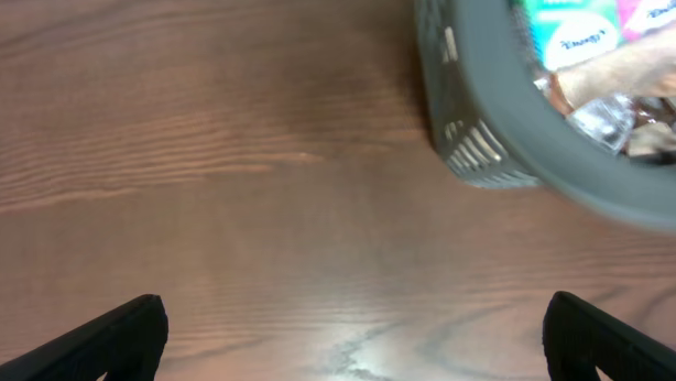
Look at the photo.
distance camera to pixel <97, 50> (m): 0.44
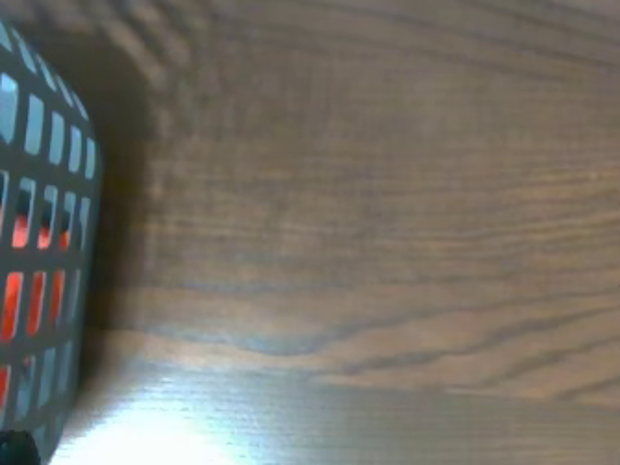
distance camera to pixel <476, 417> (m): 0.34
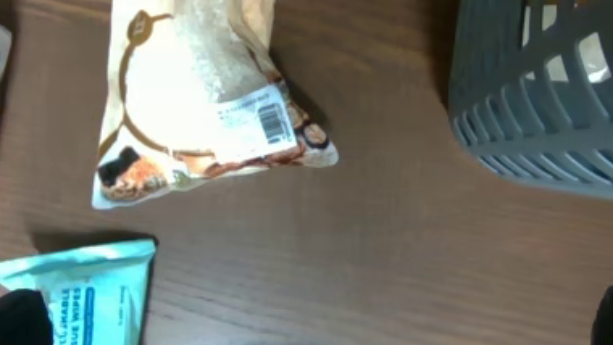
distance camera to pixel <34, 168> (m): 0.34
